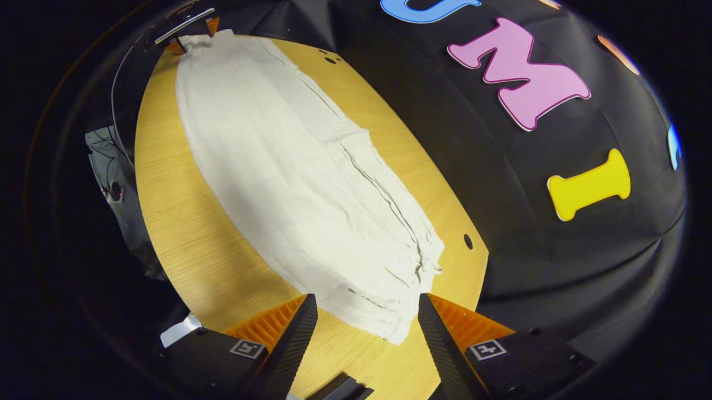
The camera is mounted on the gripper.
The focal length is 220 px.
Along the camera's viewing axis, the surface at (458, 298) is 0.387 m out.
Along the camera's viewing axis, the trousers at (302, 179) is 0.298 m out.
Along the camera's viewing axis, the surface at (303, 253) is 0.243 m out.
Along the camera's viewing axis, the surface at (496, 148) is 0.528 m out.
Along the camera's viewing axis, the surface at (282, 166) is 0.285 m out.
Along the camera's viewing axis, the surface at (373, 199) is 0.384 m out.
